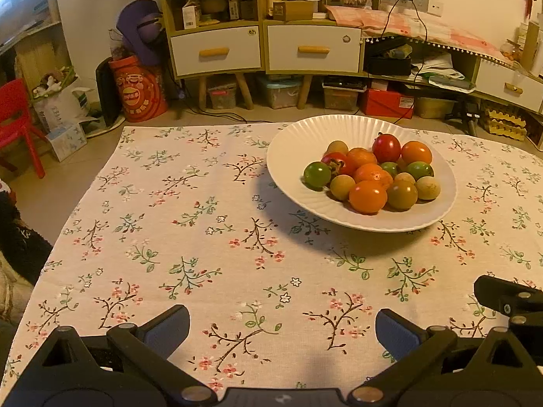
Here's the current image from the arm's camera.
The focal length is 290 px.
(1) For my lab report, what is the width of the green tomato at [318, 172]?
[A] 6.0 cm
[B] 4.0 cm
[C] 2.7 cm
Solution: C
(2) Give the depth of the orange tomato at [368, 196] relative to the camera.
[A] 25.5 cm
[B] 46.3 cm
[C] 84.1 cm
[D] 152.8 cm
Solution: A
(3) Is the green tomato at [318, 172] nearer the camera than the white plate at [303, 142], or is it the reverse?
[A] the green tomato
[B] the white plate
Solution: A
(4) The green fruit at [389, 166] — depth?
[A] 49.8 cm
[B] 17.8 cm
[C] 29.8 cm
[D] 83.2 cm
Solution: C
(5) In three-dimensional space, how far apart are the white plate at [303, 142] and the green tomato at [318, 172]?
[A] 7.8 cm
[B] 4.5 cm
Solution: A
